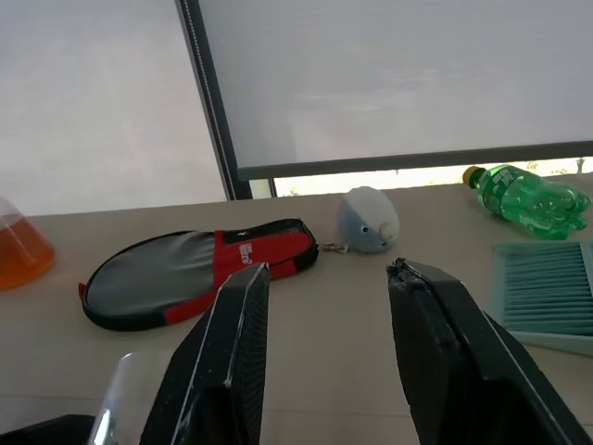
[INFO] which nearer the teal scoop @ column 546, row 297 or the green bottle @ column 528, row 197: the teal scoop
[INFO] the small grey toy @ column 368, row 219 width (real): 0.07 m
